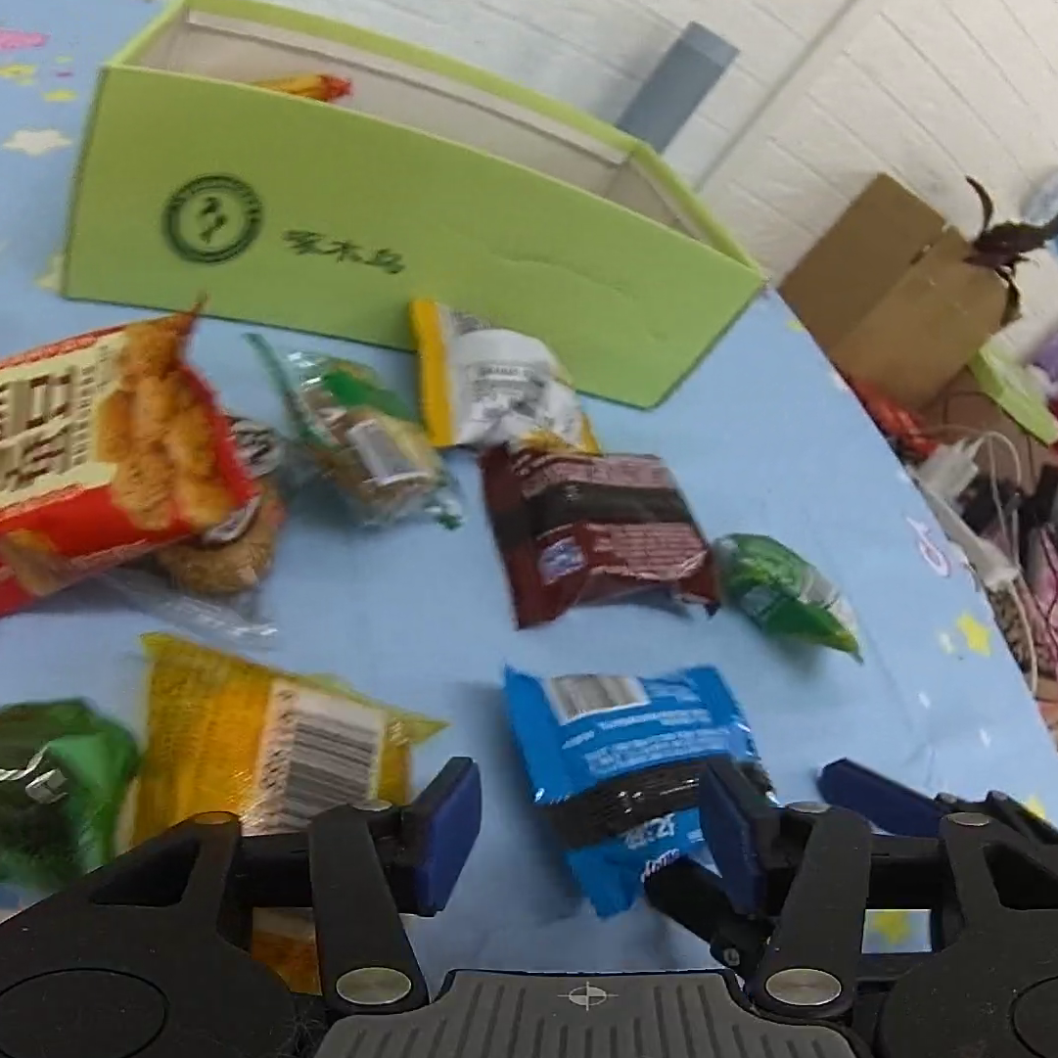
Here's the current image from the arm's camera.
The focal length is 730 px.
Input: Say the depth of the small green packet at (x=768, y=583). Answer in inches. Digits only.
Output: 11.2
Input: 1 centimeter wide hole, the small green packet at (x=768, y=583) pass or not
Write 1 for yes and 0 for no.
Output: 0
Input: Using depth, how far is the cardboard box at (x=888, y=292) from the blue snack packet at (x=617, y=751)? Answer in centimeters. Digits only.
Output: 84.6
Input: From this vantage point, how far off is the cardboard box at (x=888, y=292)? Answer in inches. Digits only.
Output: 32.2
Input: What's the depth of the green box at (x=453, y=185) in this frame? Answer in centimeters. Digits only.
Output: 22.1
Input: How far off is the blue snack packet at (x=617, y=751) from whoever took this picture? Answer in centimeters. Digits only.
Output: 19.1
